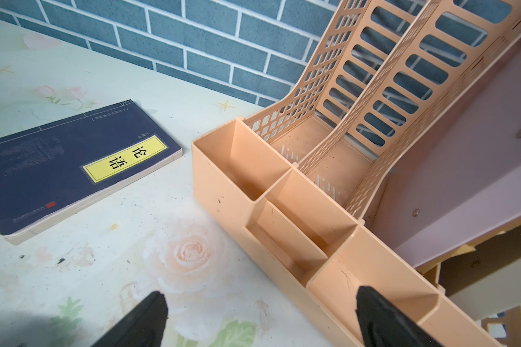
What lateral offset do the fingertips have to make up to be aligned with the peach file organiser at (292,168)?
1.4 in to the right, more or less.
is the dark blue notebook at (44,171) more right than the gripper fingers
nope
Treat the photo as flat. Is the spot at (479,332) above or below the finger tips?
The spot at (479,332) appears below the finger tips in the photo.
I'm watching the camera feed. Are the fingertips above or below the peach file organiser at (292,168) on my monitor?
In the image, the fingertips are below the peach file organiser at (292,168).
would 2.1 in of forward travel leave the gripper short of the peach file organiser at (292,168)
yep
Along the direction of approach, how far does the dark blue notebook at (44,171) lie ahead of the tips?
Estimated 5.4 in.
